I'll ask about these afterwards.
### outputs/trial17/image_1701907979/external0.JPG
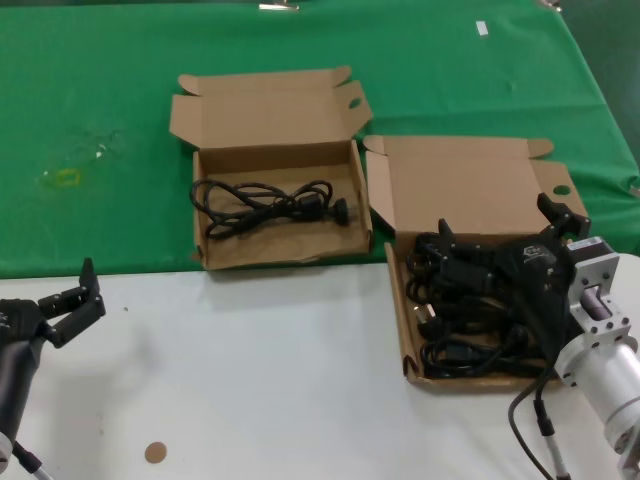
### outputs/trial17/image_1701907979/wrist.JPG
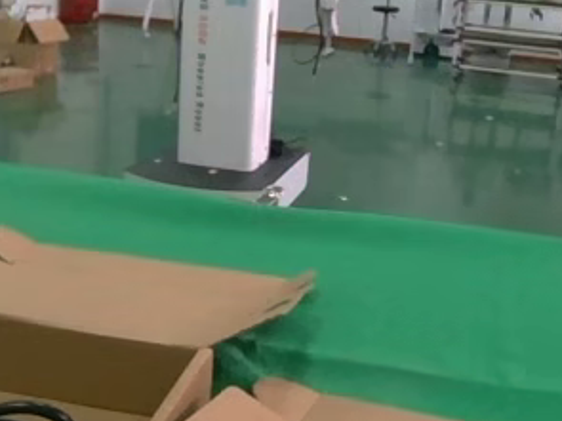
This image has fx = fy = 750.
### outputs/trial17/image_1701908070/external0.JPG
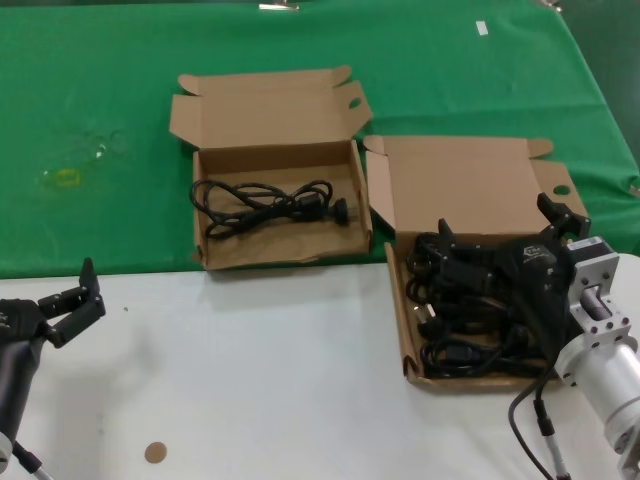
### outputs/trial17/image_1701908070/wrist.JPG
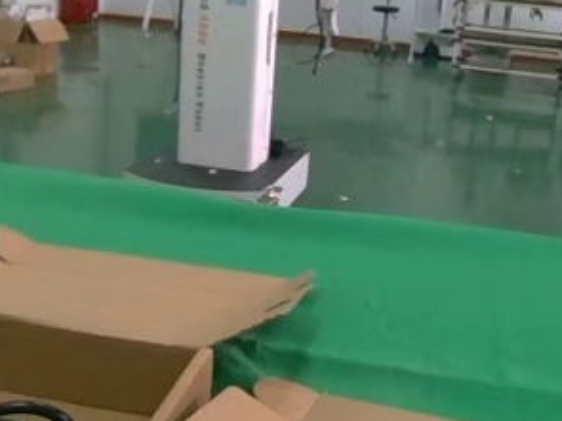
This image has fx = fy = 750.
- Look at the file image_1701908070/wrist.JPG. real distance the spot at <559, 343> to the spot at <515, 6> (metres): 5.78
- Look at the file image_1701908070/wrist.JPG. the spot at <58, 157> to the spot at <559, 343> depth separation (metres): 3.10
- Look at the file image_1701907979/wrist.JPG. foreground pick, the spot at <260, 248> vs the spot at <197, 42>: spot at <260, 248>
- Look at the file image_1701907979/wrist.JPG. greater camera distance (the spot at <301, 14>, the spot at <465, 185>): spot at <301, 14>
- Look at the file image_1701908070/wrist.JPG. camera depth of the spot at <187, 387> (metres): 0.42
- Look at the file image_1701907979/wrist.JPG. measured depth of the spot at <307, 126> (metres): 4.36
